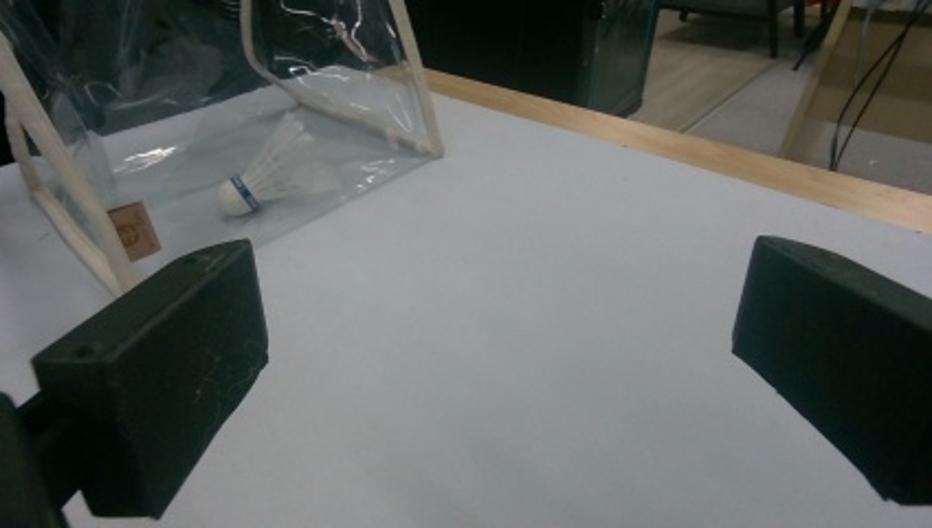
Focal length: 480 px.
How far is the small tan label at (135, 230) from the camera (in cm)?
25.4
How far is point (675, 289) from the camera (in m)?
0.270
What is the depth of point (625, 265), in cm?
28.8
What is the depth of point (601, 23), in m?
1.509
